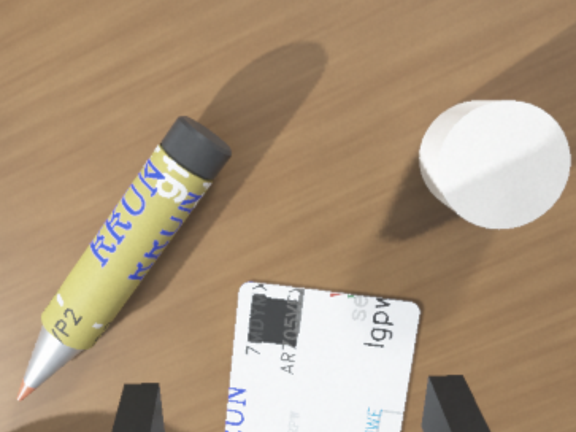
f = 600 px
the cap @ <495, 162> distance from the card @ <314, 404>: 9.2 cm
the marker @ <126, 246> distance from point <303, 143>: 5.8 cm
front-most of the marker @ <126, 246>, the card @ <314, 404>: the marker
